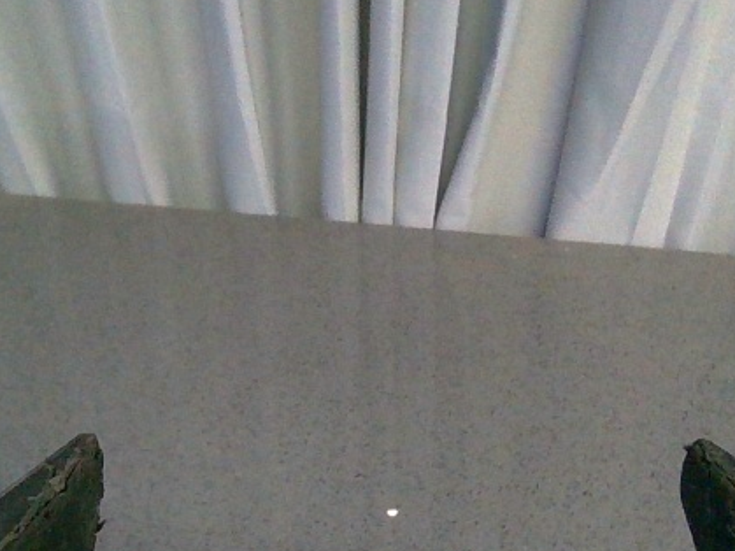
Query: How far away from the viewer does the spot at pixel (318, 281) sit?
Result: 59.7 cm.
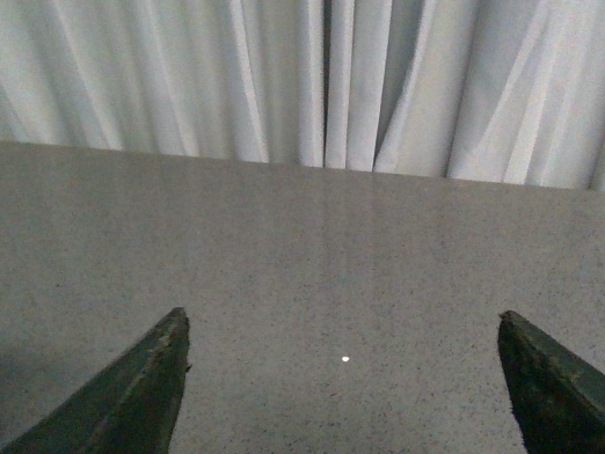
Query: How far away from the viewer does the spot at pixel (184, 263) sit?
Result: 50.2 cm.
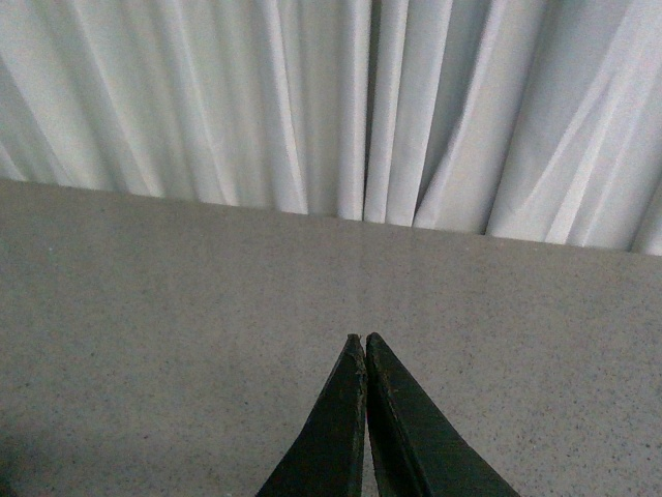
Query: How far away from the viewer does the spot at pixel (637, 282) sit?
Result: 48.7 cm.
